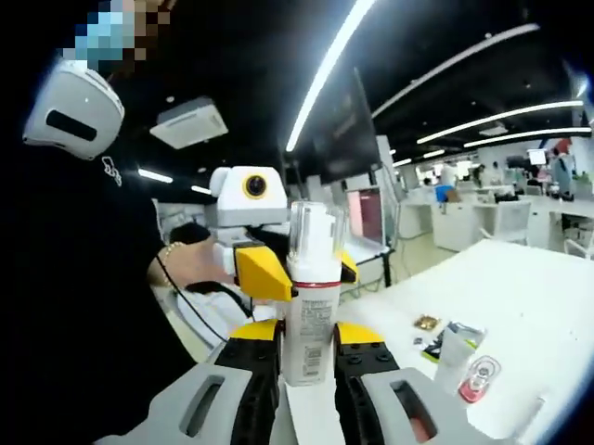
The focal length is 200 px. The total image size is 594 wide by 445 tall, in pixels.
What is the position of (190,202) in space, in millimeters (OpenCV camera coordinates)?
(-3396, -826, 4866)

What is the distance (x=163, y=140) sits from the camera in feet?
6.845

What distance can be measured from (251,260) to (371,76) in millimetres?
3318

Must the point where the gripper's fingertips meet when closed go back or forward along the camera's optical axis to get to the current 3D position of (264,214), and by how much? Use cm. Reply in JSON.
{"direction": "forward", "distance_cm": 8.1}

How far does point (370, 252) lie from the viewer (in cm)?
74.0

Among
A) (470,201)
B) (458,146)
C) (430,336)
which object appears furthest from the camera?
(458,146)

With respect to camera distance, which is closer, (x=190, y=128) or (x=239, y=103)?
(x=190, y=128)

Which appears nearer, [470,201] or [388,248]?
[388,248]

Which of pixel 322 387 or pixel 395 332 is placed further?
pixel 395 332

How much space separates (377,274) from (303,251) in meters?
2.301

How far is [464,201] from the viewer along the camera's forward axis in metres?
2.086

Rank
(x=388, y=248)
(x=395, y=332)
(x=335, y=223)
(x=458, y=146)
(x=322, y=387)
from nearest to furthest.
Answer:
(x=335, y=223), (x=322, y=387), (x=395, y=332), (x=388, y=248), (x=458, y=146)

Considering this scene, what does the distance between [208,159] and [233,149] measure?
0.743m

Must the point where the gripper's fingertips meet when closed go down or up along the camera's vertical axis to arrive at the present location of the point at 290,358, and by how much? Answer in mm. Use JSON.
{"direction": "down", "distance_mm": 23}

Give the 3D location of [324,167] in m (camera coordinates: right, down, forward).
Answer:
(0.084, -0.347, 1.022)

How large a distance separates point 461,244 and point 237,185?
2995 millimetres

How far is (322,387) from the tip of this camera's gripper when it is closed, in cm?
32.7

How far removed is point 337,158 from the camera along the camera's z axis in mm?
813

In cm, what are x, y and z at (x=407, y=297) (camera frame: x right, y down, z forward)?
(33.5, 22.4, 57.8)

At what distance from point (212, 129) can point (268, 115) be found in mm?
1023

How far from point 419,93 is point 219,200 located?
400.2 cm

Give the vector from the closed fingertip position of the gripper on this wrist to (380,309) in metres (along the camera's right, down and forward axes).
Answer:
(0.214, 0.192, 0.431)

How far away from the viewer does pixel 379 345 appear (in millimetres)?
77

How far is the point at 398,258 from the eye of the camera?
284.2cm

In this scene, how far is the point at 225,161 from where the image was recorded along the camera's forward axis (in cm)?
439.5

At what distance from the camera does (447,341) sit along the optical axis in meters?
0.171

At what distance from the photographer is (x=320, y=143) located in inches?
39.09
